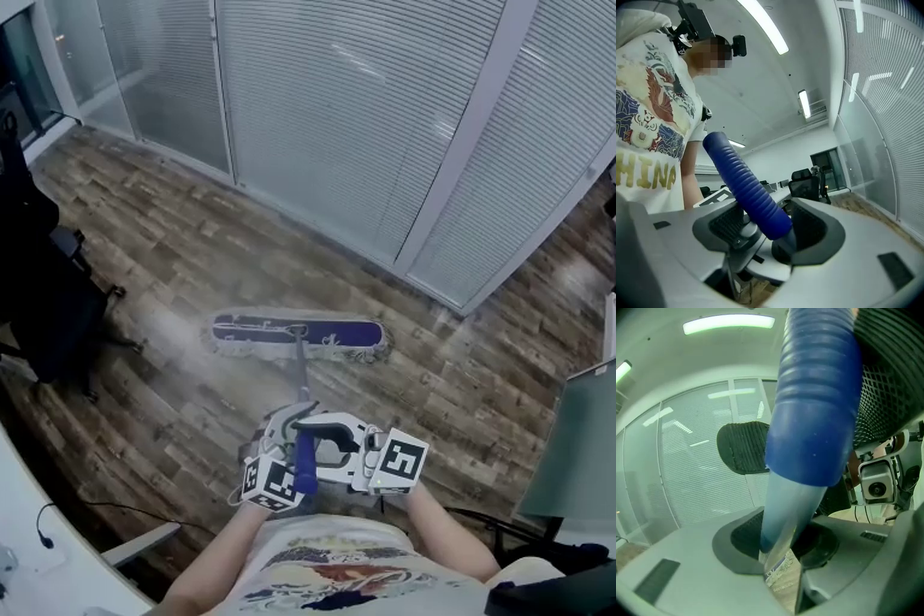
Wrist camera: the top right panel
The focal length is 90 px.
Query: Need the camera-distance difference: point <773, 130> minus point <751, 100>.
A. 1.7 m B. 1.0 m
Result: A
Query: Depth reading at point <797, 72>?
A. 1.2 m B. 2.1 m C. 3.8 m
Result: B
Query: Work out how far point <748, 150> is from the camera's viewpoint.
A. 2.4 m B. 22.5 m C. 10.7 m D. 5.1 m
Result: D
